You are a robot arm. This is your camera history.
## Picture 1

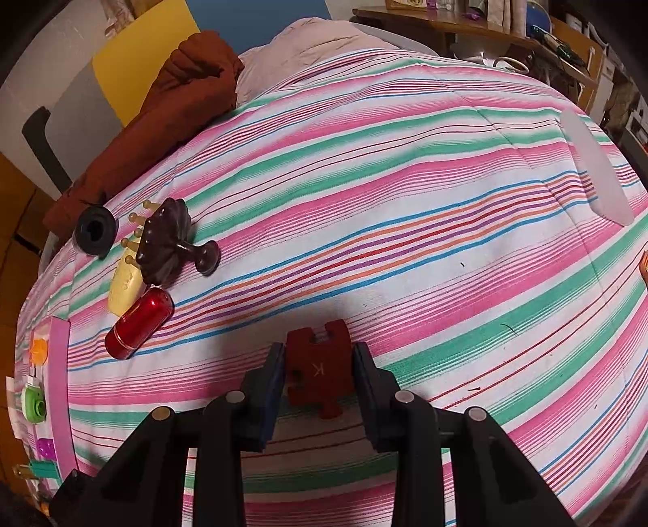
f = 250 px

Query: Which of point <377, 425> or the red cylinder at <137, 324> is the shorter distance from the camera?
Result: Point <377, 425>.
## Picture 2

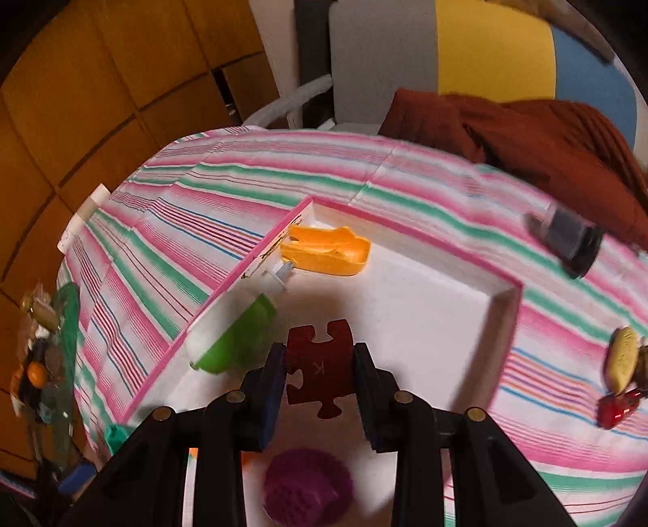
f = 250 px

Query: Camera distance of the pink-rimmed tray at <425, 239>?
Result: 164 mm.
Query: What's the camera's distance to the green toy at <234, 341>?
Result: 135 mm.
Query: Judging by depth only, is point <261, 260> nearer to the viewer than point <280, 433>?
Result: No.
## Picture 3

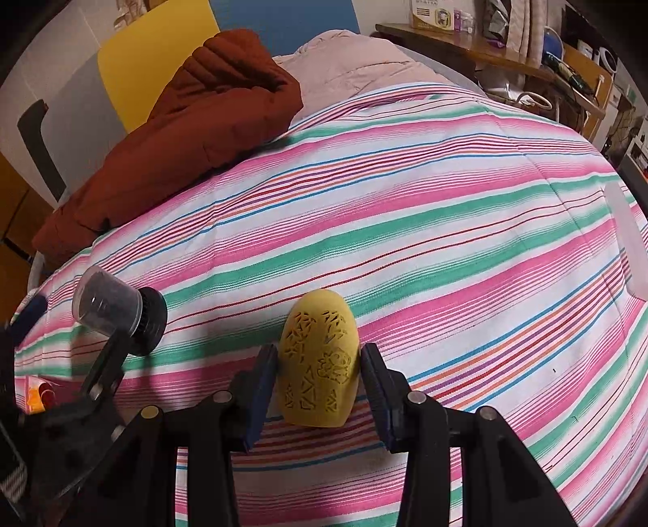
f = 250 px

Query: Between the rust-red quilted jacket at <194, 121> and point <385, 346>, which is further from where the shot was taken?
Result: The rust-red quilted jacket at <194, 121>.
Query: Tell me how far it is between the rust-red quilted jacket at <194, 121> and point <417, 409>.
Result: 267 mm.
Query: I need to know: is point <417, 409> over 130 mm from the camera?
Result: No.
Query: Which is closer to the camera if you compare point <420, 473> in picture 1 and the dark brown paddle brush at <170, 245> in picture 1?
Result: Point <420, 473> in picture 1.
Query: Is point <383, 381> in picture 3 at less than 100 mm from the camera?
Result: Yes.
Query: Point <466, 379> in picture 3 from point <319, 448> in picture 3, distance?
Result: 91 mm.
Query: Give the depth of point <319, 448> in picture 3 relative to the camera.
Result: 114 mm.
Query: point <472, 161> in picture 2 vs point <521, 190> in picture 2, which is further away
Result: Point <472, 161> in picture 2.
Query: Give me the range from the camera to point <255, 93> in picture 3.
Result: 179 mm.
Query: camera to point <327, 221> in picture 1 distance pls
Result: 155 mm.
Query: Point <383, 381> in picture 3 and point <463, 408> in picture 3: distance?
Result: 70 mm.
